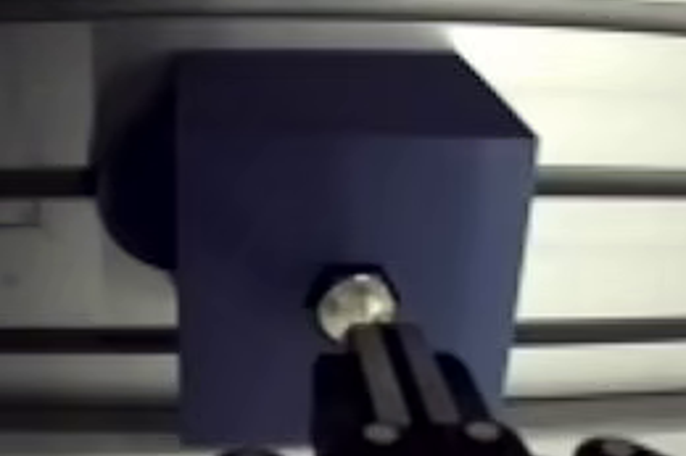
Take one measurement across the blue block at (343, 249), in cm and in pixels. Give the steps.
Real size ≈ 7.3 cm
Endpoints: (178, 249), (523, 249)
Size in the image = 523 - 178 = 345 px
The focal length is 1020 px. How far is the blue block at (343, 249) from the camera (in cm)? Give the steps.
Depth = focal length * real size / size in the image = 1020 * 7.3 / 345 = 21.6 cm
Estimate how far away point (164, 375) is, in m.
0.306
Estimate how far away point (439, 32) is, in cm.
25.7
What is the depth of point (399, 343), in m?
0.166
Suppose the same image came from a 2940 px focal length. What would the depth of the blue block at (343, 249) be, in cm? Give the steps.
Depth = focal length * real size / size in the image = 2940 * 7.3 / 345 = 62.2 cm
